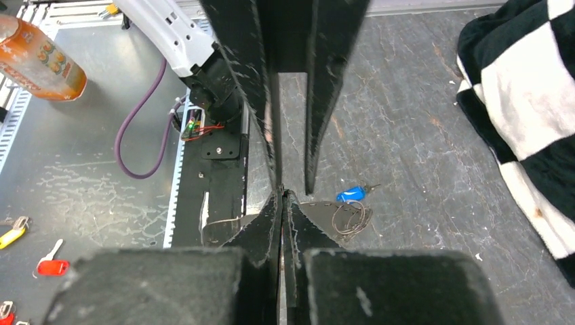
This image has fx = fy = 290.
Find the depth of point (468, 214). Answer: approximately 451 millimetres
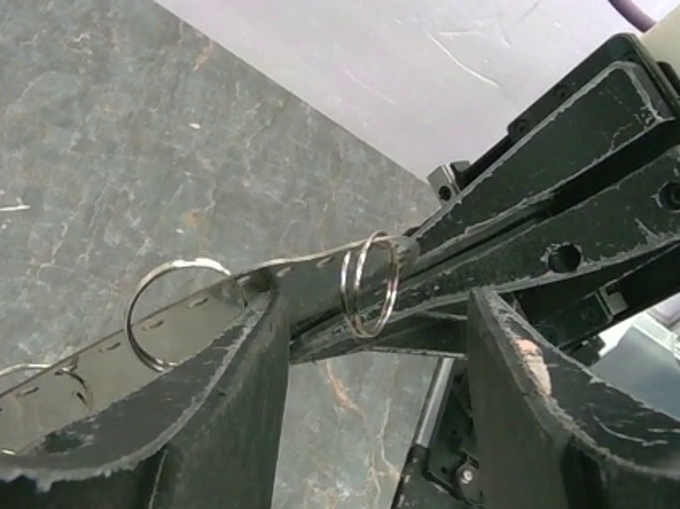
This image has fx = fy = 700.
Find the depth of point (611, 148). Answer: approximately 181 millimetres
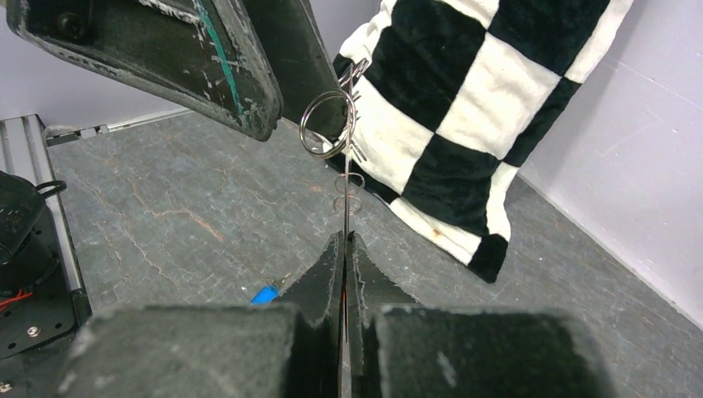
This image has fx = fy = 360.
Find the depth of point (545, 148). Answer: approximately 663 millimetres
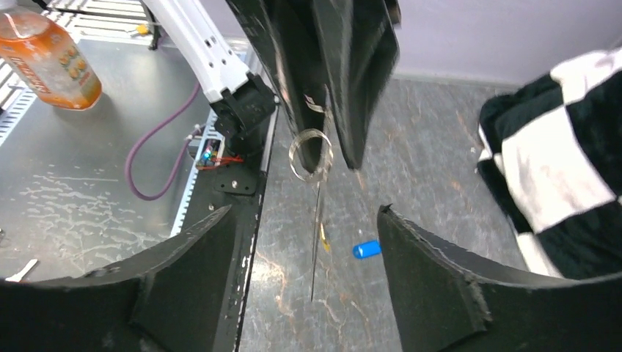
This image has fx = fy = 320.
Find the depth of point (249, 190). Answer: approximately 521 millimetres
